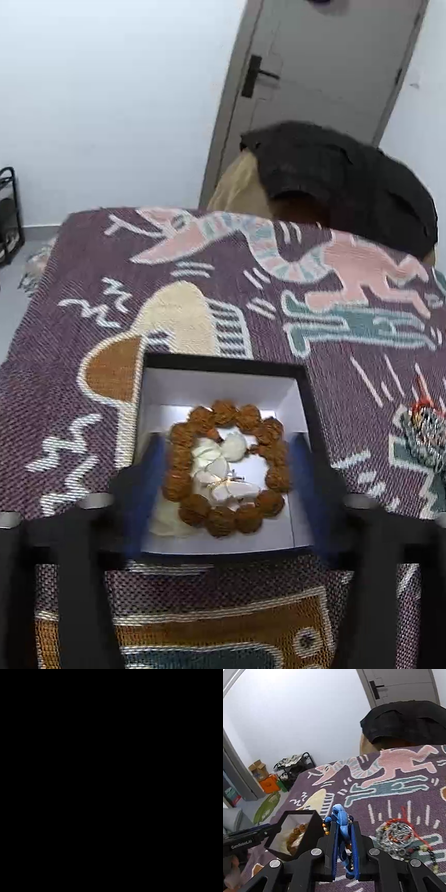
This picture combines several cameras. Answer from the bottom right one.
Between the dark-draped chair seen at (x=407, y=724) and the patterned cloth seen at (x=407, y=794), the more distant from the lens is the dark-draped chair.
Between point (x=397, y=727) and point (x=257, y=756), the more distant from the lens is point (x=257, y=756).
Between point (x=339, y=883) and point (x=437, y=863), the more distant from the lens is point (x=339, y=883).
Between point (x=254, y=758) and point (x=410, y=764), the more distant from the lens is point (x=254, y=758).
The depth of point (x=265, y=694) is 149.3 centimetres.
